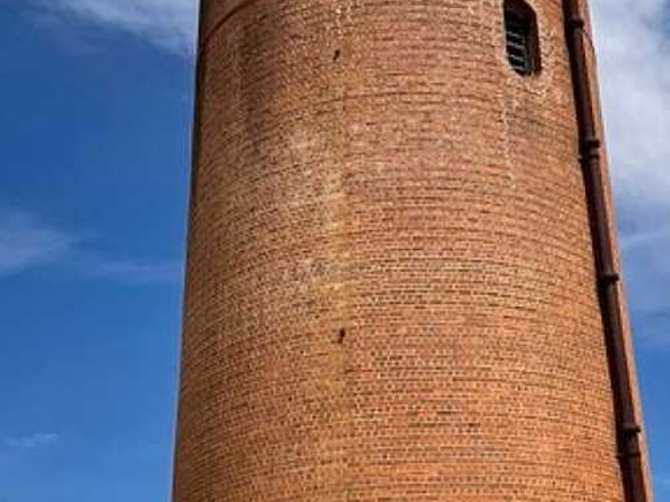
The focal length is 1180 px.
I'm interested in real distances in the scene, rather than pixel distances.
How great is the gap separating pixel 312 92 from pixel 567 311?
363cm

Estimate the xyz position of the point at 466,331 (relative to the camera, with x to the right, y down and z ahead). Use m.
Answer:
(1.29, 0.80, 11.58)

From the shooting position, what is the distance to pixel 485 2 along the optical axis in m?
13.3

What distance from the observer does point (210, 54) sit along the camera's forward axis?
14841mm

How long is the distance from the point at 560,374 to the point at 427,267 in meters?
1.75

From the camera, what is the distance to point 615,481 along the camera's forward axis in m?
12.1

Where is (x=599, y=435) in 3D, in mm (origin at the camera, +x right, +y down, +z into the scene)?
(2737, 1914, 12123)

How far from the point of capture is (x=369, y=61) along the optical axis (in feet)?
41.9

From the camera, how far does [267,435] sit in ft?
38.6

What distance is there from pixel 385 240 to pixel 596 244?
8.93ft

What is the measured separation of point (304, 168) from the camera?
12591 mm

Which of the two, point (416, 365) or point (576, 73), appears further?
point (576, 73)

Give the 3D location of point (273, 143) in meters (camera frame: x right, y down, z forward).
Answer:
(-0.67, -1.18, 12.97)

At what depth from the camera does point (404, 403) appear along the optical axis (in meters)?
11.3

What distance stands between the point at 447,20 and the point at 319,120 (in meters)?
1.83

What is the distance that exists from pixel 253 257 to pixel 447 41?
317 centimetres

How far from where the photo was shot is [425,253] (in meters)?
11.9

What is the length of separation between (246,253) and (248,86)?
211cm

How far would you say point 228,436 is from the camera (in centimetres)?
1219
